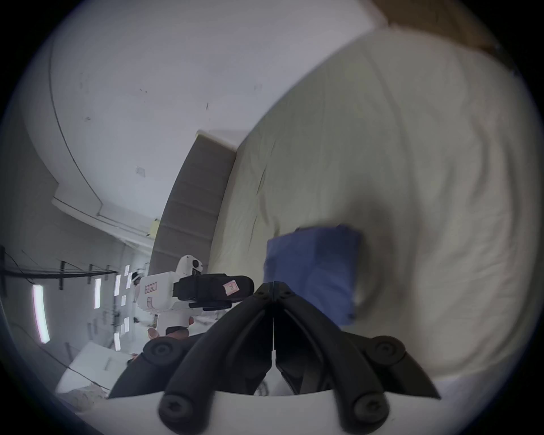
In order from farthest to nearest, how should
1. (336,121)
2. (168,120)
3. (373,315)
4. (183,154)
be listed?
(183,154)
(168,120)
(336,121)
(373,315)

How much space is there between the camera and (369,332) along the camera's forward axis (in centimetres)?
16.3

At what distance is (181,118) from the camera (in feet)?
3.43

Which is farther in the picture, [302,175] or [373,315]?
[302,175]

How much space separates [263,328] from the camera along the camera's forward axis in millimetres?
75

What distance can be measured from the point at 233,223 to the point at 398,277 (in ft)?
2.21

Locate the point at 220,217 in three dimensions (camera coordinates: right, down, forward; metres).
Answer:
(-0.342, -0.004, 1.026)

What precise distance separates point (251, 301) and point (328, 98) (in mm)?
596

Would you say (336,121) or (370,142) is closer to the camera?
(370,142)

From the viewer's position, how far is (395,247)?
0.18m

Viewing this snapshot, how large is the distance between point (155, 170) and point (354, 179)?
7.488ft

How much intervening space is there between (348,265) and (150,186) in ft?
9.30

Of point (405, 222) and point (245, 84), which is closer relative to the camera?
point (405, 222)

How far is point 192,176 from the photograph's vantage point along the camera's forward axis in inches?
40.84

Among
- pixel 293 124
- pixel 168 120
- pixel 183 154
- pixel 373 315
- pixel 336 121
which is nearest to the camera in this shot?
pixel 373 315

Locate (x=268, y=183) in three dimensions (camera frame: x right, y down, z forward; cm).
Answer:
(-1.1, -12.2, 55.8)

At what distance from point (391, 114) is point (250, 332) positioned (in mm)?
403

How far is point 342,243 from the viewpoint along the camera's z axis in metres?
0.24

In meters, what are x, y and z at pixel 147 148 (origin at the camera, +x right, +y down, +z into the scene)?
(-1.383, -0.766, 1.333)

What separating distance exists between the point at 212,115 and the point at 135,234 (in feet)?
16.38

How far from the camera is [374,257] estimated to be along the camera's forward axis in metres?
0.20

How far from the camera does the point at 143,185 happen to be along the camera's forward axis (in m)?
2.03

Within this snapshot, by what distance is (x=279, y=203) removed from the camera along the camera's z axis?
0.46 meters
